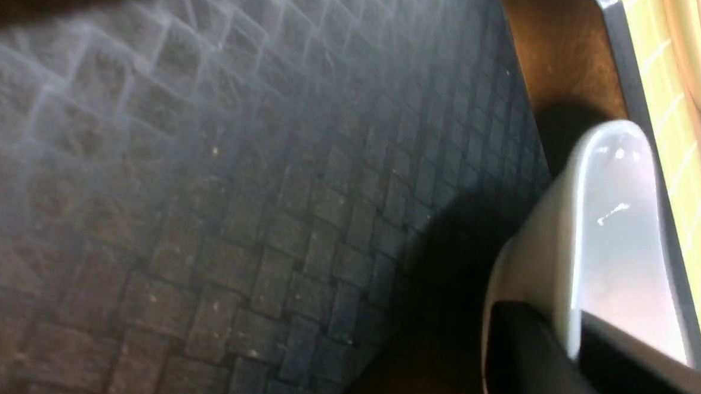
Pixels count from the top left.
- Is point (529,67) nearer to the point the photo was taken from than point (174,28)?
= No
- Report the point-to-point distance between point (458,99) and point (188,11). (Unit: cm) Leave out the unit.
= 8.7
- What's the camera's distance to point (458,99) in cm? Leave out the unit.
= 16.0
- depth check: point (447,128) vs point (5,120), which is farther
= point (447,128)
